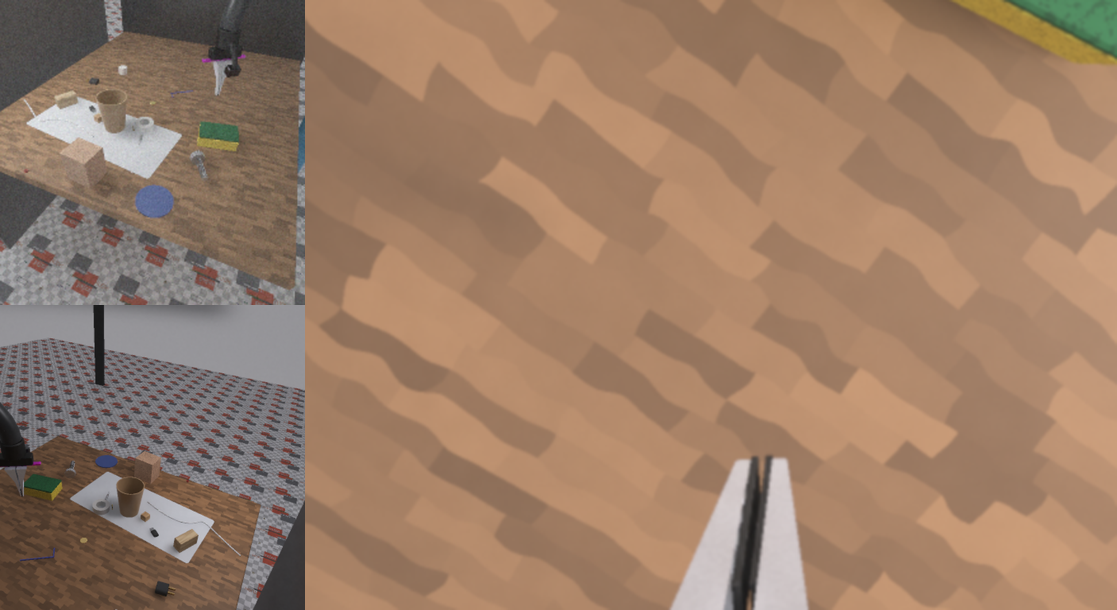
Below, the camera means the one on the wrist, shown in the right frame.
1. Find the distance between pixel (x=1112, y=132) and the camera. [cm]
It's roughly 15.9 cm from the lens.
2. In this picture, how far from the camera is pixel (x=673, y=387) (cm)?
Depth: 20.1 cm.
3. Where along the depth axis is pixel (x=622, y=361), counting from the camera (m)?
The camera is 0.201 m from pixel (x=622, y=361).
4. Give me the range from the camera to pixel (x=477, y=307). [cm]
That's 20.2 cm.
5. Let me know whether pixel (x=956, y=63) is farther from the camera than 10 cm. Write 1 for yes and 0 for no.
1
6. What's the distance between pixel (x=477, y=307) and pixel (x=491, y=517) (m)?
Best guess: 0.065 m.
